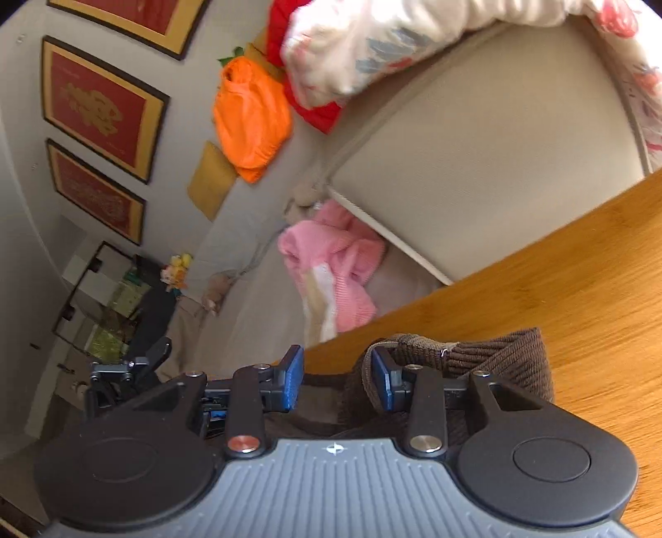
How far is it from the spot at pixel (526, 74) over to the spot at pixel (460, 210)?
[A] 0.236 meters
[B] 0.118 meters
[B] 0.118 meters
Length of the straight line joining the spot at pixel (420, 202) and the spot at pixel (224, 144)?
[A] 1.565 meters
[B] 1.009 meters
[B] 1.009 meters
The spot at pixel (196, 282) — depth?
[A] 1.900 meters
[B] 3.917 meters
[A] 1.900 meters
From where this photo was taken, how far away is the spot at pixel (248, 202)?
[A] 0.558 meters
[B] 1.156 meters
[B] 1.156 meters
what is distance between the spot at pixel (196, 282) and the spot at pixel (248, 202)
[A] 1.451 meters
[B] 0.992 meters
[B] 0.992 meters
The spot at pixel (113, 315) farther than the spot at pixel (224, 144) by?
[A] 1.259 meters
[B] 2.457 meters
[A] 1.259 meters
